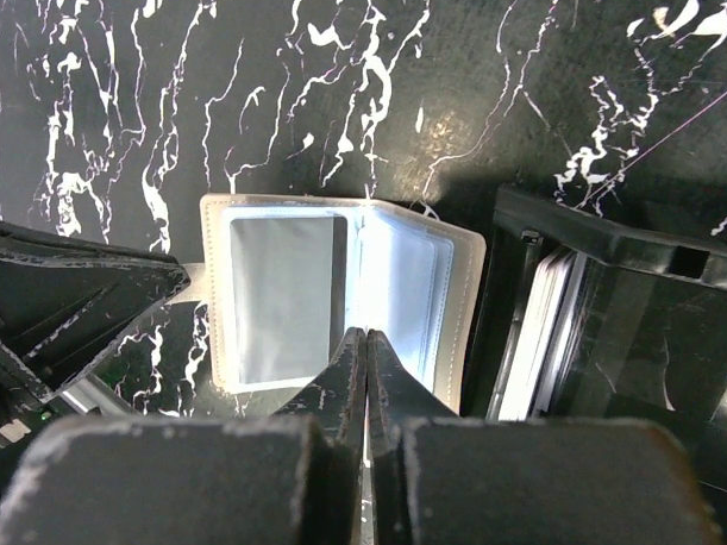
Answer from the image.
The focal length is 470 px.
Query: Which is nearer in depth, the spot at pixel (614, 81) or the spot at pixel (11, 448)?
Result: spot at pixel (614, 81)
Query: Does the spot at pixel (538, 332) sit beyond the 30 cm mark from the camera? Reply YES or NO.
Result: NO
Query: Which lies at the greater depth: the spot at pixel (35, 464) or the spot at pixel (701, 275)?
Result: spot at pixel (701, 275)
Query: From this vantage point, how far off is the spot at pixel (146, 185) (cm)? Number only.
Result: 29.5
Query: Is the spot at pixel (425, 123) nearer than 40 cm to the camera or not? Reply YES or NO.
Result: YES
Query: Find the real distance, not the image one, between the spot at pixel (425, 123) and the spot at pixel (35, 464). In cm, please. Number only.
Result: 19.7
